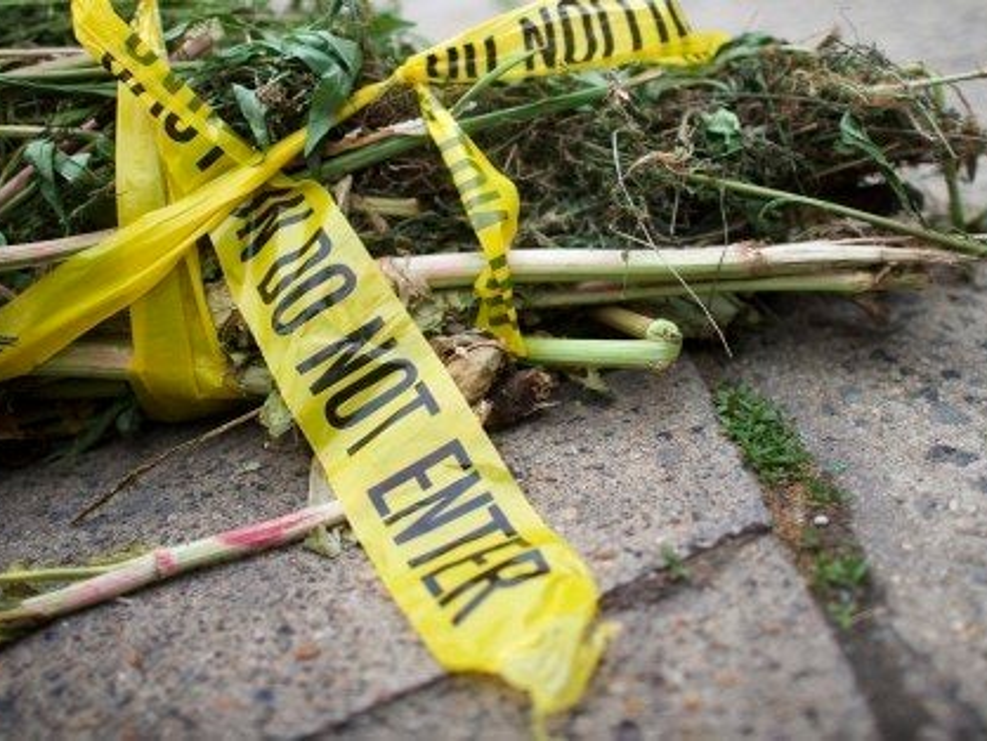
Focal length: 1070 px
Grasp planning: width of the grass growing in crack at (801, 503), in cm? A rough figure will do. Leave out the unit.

4

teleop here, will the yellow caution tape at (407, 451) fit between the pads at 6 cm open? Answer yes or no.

no

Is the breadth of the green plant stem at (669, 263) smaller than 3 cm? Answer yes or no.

yes

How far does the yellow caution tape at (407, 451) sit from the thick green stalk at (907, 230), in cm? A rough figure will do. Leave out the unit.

30

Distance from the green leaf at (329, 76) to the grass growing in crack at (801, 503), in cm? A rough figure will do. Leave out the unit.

35

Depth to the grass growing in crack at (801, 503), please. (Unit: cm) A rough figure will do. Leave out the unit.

54

